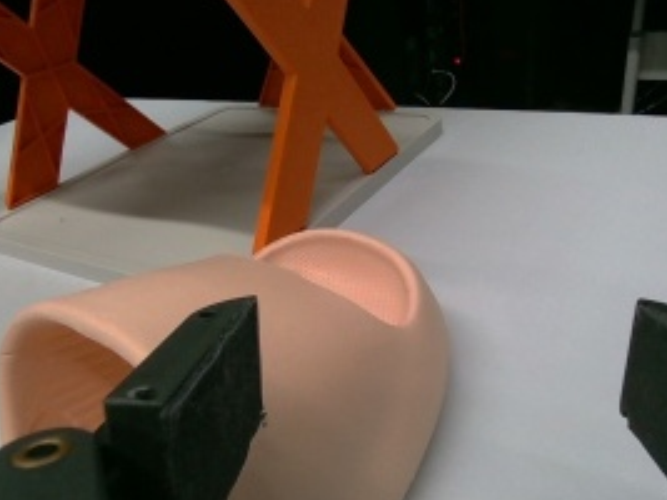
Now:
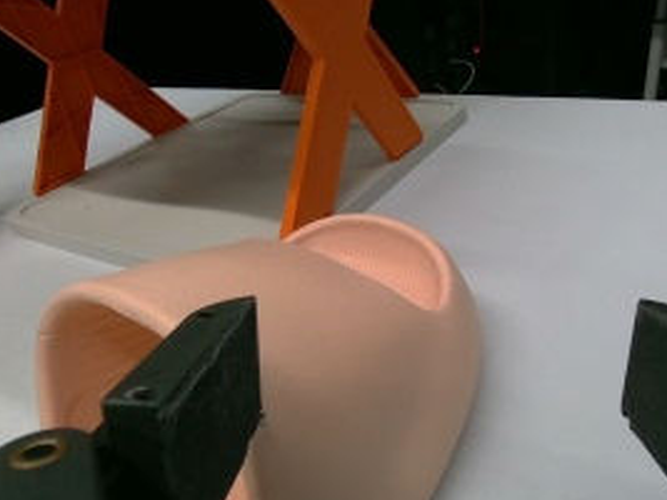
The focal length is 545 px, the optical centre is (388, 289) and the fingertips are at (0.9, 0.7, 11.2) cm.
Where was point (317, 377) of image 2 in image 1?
[294, 389]
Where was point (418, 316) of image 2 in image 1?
[386, 331]
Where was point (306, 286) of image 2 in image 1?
[276, 301]
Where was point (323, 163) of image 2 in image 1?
[296, 177]
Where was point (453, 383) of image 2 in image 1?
[421, 394]
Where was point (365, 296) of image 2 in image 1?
[335, 311]
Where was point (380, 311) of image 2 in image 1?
[346, 327]
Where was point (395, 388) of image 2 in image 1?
[361, 403]
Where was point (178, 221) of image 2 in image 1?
[152, 234]
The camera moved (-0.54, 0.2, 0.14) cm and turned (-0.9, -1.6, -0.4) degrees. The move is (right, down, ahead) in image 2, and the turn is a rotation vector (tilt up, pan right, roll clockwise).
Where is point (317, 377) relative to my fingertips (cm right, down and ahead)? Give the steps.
In image 1: (294, 389)
Lens distortion: small
With the camera's turn undone = (294, 389) rotated by (0.9, 1.6, 0.4) degrees = (309, 379)
Shift in x = 309 − 317 = -8 px, too small to triangulate
Depth ≈ 12.6 cm
Right of the camera = (x − centre x) × depth / focal length = (317 − 388) × 12.6 / 545 = -1.6 cm
Down from the camera = (y − centre y) × depth / focal length = (377 − 289) × 12.6 / 545 = 2.0 cm
Offset = (right, down, depth) − fingertips = (-1.6, 2.0, 12.6) − (0.9, 0.7, 11.2) = (-2.5, 1.3, 1.4) cm
Between the fingers? maybe
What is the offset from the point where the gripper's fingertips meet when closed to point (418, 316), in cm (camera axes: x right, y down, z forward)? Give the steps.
In image 1: (386, 331)
Lens distortion: small
With the camera's turn undone = (386, 331) rotated by (0.9, 1.6, 0.4) degrees = (401, 322)
Shift in x = 401 − 418 = -17 px
Pixels from centre = 401 − 388 = 13 px
Depth = (focal length × move right − pixels from centre × move ahead) / shift = (545 × (-0.54) − 13 × 0.14) / (-17) = (-294.3 − 1.82) / (-17) = -296.12 / (-17) = 17.4 cm
Right of the camera = (x − centre x) × depth / focal length = (418 − 388) × 17.4 / 545 = 1.0 cm
Down from the camera = (y − centre y) × depth / focal length = (316 − 289) × 17.4 / 545 = 0.9 cm
Offset = (right, down, depth) − fingertips = (1.0, 0.9, 17.4) − (0.9, 0.7, 11.2) = (0.1, 0.2, 6.2) cm
Between the fingers? no
